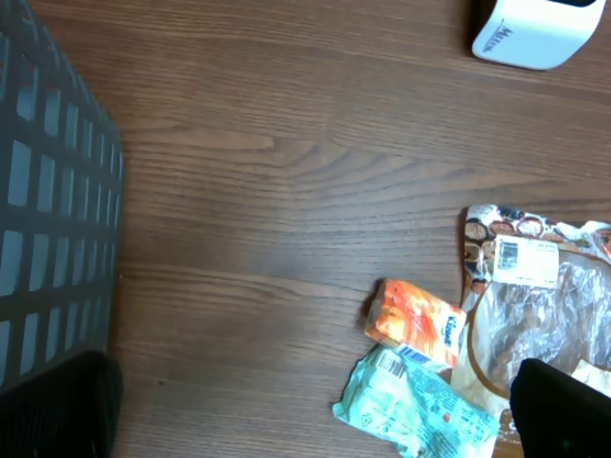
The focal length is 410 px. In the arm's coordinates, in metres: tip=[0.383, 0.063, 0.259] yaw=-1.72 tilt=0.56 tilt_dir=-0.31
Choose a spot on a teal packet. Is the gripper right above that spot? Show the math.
Teal packet: pixel (401, 405)
Spot straight below the gripper: (282, 297)
Error right in the picture ≈ 0.098 m
Error up in the picture ≈ -0.085 m
Picture right, in the arm's axes = (cos(yaw), sin(yaw)) = (cos(-1.72), sin(-1.72)) = (-0.149, -0.989)
Picture up, in the arm's axes = (-sin(yaw), cos(yaw)) = (0.989, -0.149)
Move = error right × picture right + error up × picture up = 0.098 × (-0.149, -0.989) + (-0.085) × (0.989, -0.149) = (-0.099, -0.084) m
Target = tip + move = (0.383, 0.063) + (-0.099, -0.084) = (0.284, -0.021) m
Distance to move = √((-0.099)² + (-0.084)²) = 0.130 m
Lined up (within 0.02 m)? 0.130 ≥ 0.02, so no
